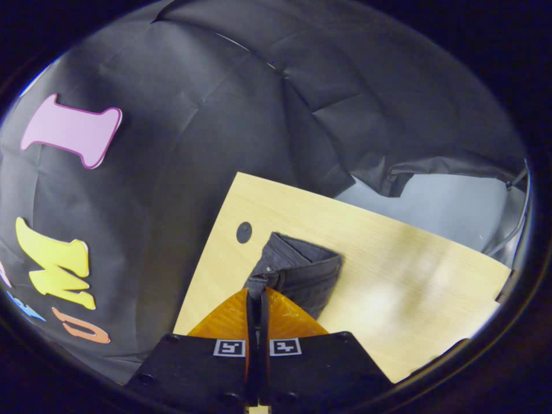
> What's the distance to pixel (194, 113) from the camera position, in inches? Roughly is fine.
16
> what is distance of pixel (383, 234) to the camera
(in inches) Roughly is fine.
9
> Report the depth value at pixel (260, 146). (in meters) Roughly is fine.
0.55
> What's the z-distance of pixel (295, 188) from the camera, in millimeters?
369
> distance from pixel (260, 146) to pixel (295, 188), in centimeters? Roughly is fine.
27
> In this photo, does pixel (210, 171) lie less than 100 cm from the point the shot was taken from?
yes
